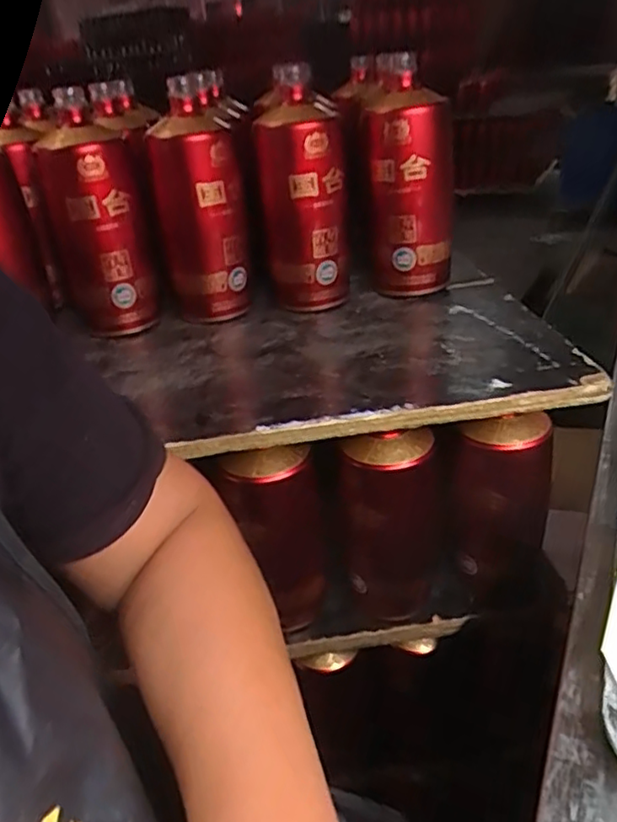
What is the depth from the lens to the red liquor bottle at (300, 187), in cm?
58.5
